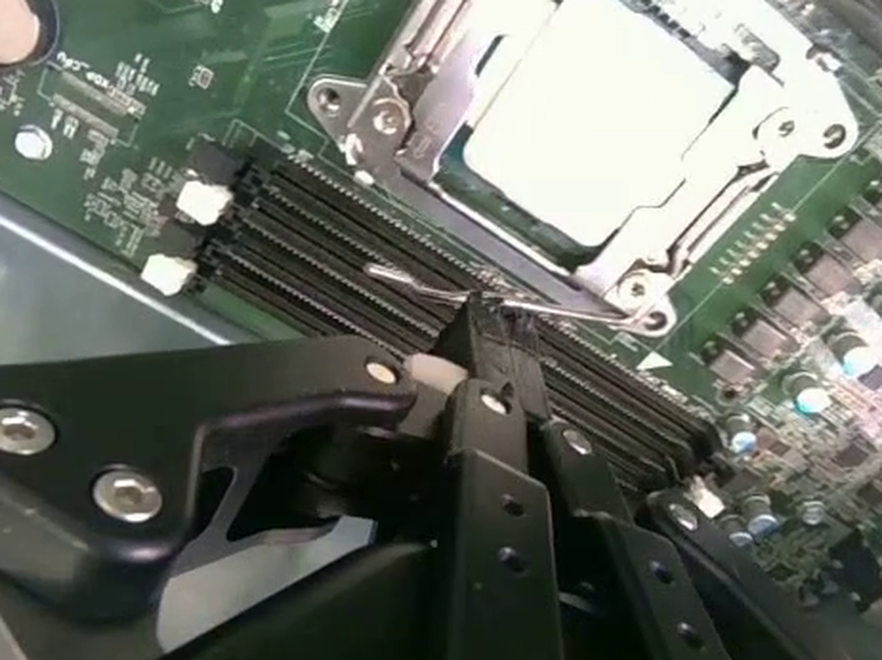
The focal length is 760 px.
In the real world, how wide is the pale silvery-beige square cpu at pixel (602, 111)? Tell me briefly. Answer: Something like 3.9 centimeters.
How far into the scene is the pale silvery-beige square cpu at pixel (602, 111), counting from the camera? Tell me briefly. Answer: About 15.5 centimeters.
Quick one: depth of the thin grey metal cpu cover at pixel (783, 126)? Tell me briefly. Answer: Its depth is about 15.8 centimeters.
